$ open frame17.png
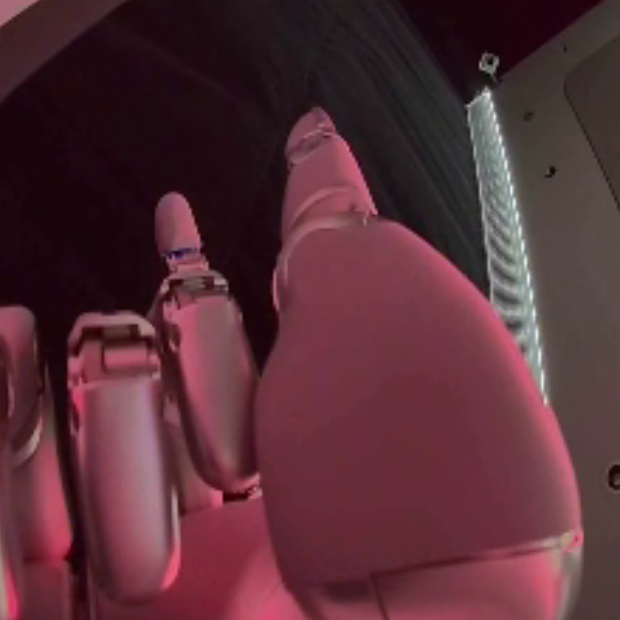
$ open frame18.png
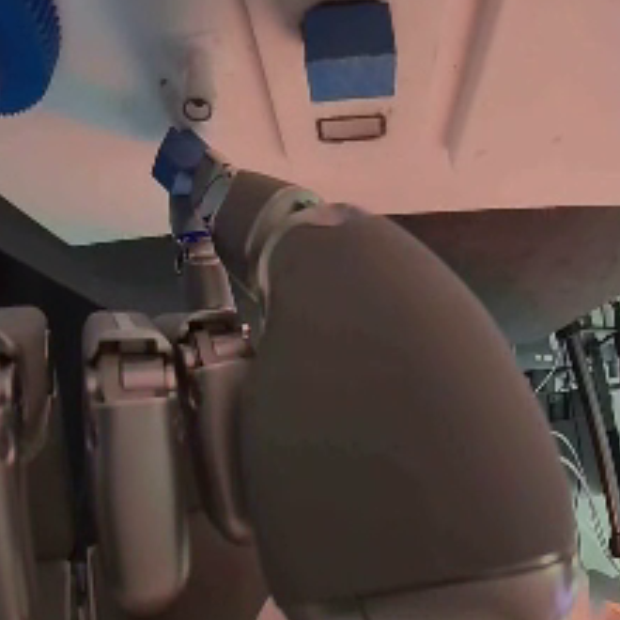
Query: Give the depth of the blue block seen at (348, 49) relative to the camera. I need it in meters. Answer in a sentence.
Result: The blue block seen at (348, 49) has a depth from the camera of 0.08 m.
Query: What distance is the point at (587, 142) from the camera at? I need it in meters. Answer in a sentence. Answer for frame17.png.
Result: Along the camera's viewing axis, the point at (587, 142) is 2.01 m out.
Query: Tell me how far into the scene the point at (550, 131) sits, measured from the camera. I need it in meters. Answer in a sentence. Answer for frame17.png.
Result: The estimated depth of the point at (550, 131) from the camera is 2.33 m.
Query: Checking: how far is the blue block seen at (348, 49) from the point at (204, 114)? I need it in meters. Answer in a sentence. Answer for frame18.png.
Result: The estimated distance from the point at (204, 114) to the blue block seen at (348, 49) is 0.05 m.
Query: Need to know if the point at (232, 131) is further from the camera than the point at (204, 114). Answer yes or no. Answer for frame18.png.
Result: yes
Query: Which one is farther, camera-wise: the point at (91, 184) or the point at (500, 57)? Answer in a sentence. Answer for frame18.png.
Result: From the camera's viewpoint, the farther of the point at (91, 184) and the point at (500, 57) is the point at (91, 184).
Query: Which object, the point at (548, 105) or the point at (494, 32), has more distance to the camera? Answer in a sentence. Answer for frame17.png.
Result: Of the point at (548, 105) and the point at (494, 32), the more remote from the camera is the point at (494, 32).
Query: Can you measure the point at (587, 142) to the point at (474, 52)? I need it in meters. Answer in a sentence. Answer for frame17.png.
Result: The straight-line distance between the point at (587, 142) and the point at (474, 52) is 1.46 m.
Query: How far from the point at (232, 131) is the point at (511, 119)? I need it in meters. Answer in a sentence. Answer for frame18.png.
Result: A string stretched from the point at (511, 119) to the point at (232, 131) would measure 0.11 m.
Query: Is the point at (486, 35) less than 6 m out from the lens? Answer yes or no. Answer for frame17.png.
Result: yes
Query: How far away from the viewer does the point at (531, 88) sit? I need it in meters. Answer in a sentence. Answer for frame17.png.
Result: The point at (531, 88) is at a depth of 2.69 m.
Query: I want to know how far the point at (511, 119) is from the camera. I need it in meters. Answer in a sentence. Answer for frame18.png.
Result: The camera sees the point at (511, 119) at a depth of 0.12 m.
